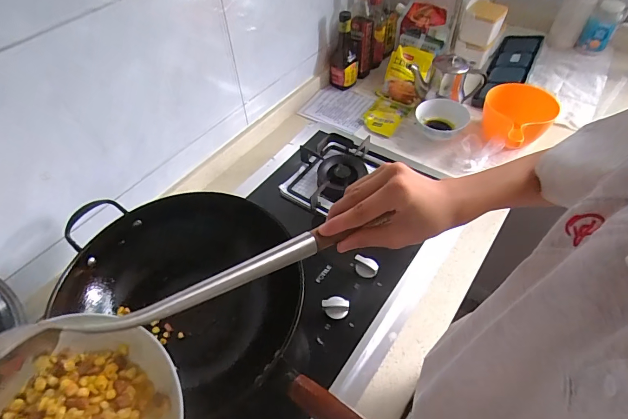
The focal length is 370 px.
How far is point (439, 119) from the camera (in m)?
0.878
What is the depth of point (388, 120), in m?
0.964
